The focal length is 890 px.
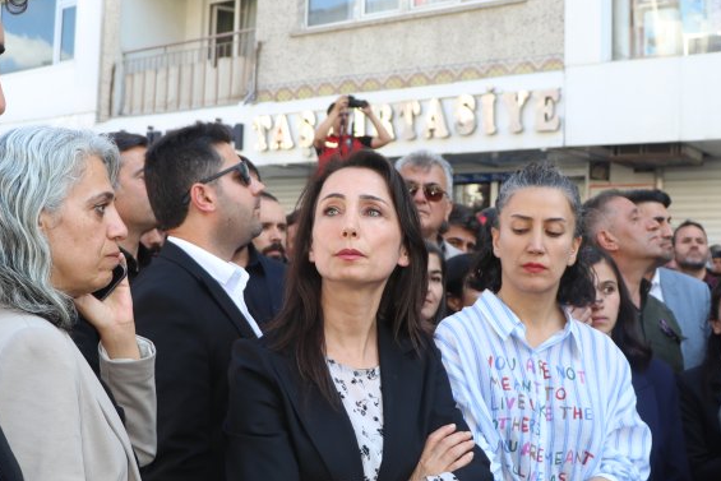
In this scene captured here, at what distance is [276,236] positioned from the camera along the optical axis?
6.55 m

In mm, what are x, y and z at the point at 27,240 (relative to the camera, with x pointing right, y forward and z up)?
(-777, 2066, 0)

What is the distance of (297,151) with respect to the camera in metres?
12.8

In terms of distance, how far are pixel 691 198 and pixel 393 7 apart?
4.75 meters

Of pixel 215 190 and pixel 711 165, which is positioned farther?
pixel 711 165

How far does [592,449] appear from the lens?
2851 millimetres

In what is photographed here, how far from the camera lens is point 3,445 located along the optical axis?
1.50 meters

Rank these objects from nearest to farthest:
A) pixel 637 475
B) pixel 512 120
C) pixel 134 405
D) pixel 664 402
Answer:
pixel 134 405
pixel 637 475
pixel 664 402
pixel 512 120

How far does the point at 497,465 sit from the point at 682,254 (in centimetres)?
520

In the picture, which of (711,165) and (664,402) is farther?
(711,165)

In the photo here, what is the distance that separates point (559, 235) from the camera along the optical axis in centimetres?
308

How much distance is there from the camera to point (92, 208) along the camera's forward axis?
224 centimetres

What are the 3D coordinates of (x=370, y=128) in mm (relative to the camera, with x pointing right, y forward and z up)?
(85, 7609, 959)

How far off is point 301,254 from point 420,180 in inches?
108

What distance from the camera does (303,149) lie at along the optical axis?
1277 centimetres

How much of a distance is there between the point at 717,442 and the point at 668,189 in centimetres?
780

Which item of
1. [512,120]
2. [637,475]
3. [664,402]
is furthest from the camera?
[512,120]

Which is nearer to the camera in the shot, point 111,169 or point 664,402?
point 111,169

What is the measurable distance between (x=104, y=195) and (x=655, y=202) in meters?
3.64

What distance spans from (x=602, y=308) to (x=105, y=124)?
1258 centimetres

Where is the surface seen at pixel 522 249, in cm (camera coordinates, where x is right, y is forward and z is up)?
(55, 306, -3)

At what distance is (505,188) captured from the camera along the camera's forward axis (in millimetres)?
3335

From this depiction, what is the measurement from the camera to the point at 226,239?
334cm
